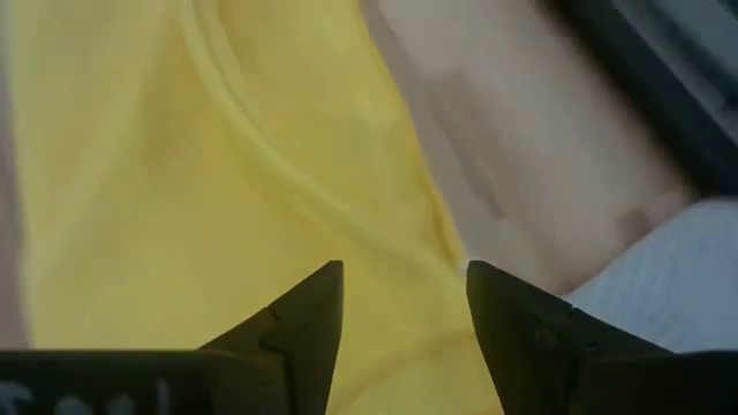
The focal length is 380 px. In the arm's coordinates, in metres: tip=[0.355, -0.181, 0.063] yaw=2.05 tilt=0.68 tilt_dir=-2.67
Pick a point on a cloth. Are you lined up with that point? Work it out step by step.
Cloth: at (221, 166)
Where the gripper would land if lowered vertically: (390, 297)
Error right in the image: about -0.090 m
Error up in the image: about 0.069 m
Image right, in the arm's axes = (cos(yaw), sin(yaw)) = (cos(2.05), sin(2.05)) = (-0.461, 0.887)
Image up, in the arm's axes = (-sin(yaw), cos(yaw)) = (-0.887, -0.461)
Move = error right * image right + error up * image up = -0.090 * (-0.461, 0.887) + 0.069 * (-0.887, -0.461) = (-0.020, -0.112) m
New position = tip + move = (0.355, -0.181) + (-0.020, -0.112) = (0.335, -0.293) m
Distance to move = sqrt((-0.020)^2 + (-0.112)^2) = 0.114 m
Lined up (within 0.02 m)? 0.114 >= 0.02, so no
